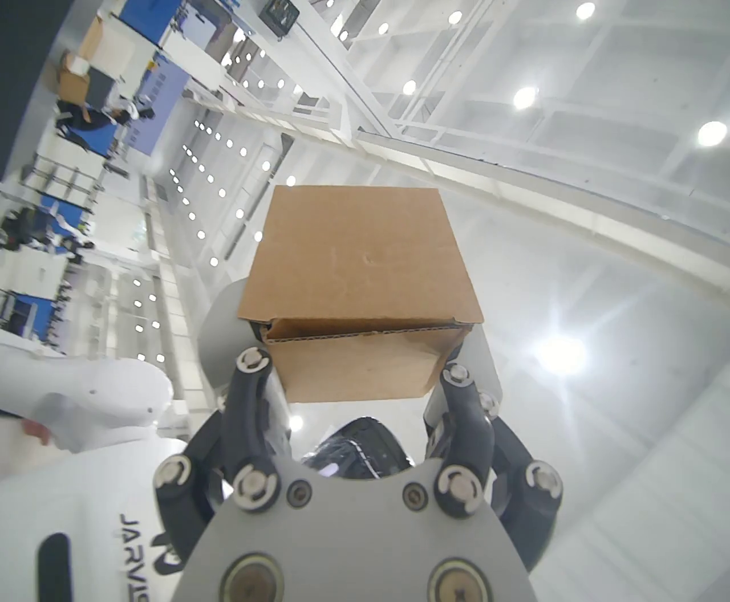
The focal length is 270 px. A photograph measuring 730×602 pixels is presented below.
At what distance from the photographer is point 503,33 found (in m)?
5.38

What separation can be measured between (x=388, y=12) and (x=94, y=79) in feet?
26.29

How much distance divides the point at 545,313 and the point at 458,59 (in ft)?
21.24

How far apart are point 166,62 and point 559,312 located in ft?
32.98

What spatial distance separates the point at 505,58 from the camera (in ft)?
18.84

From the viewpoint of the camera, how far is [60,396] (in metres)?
0.32

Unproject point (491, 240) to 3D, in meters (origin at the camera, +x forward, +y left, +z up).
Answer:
(6.070, -3.059, 1.443)

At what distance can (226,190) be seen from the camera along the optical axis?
911.6 centimetres

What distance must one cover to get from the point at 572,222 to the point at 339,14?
7343 millimetres

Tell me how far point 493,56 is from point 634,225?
4.85 metres

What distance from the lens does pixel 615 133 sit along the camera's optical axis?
15.029ft

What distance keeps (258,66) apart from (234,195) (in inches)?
149.63

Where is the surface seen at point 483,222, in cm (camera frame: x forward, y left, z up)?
(618.6, -293.7, 190.3)

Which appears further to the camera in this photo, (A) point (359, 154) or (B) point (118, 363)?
(A) point (359, 154)

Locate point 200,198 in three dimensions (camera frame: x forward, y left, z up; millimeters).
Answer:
(8870, 5169, 3555)

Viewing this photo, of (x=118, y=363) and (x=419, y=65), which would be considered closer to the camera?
(x=118, y=363)

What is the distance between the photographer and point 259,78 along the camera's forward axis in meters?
7.39

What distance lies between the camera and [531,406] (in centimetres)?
576.1

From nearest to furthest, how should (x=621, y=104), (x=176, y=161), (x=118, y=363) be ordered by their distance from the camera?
(x=118, y=363) < (x=621, y=104) < (x=176, y=161)

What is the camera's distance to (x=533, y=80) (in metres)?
5.45

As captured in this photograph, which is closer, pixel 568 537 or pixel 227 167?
pixel 568 537

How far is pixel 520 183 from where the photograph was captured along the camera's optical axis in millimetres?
4935

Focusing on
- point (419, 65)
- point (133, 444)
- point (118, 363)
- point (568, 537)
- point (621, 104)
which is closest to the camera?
point (133, 444)
